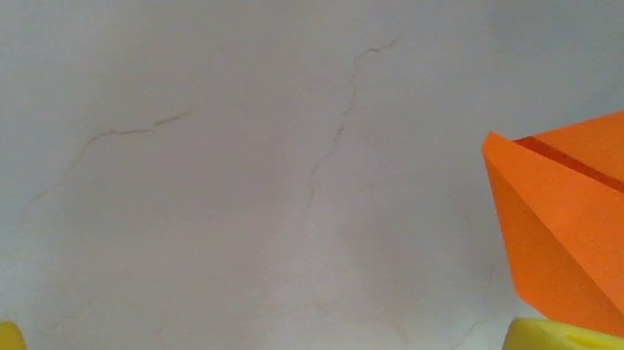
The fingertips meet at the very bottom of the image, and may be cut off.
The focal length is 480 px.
[request] Sideways adjustment for the orange paper at (564, 184)?
[reply] 17.3cm to the right
[request] How deep is the orange paper at (564, 184) relative to the fingertips, in the gripper's pointing direction?
[reply] 17.0cm
